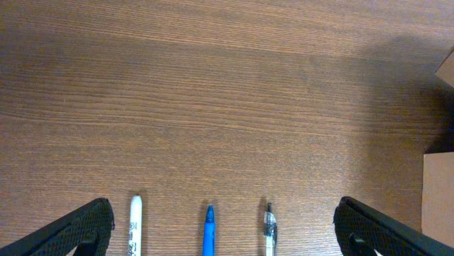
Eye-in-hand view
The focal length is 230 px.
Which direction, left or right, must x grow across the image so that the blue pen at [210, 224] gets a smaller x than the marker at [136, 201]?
left

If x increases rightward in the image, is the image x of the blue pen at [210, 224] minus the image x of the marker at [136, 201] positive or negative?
positive

